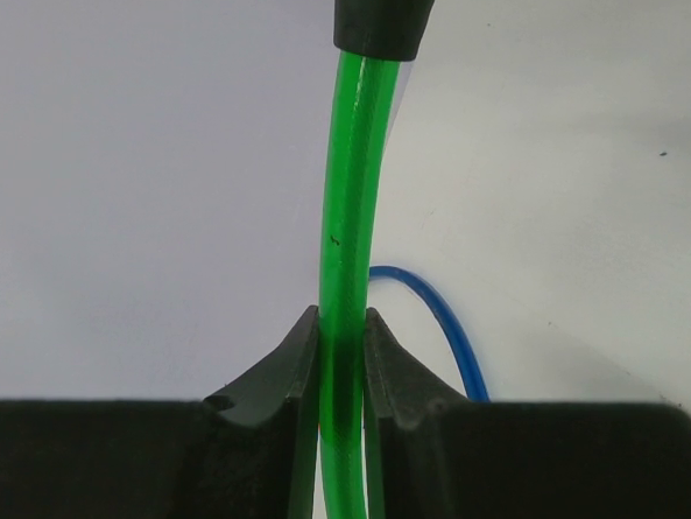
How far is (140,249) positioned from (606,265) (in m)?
0.477

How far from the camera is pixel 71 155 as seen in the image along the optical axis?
0.480m

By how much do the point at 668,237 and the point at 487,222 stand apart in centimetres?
13.7

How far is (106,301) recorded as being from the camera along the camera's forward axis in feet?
1.747

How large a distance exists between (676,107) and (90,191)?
521 mm

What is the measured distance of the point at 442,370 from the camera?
13.23 inches

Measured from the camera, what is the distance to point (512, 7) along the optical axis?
35.9 cm

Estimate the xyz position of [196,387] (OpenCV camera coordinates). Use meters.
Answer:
(-0.195, 0.168, 0.593)

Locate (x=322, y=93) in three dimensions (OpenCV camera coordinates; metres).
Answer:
(-0.027, -0.192, 0.526)

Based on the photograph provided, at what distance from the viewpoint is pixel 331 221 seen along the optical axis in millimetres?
103

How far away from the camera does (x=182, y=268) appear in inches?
21.42

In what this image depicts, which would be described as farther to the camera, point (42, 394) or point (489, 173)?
point (42, 394)

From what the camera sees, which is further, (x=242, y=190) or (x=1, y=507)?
(x=242, y=190)

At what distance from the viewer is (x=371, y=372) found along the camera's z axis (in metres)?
0.092

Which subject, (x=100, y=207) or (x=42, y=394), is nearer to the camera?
(x=100, y=207)

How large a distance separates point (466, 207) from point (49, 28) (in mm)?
437

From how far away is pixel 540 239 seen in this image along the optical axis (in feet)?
0.890

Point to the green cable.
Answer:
[351,205]
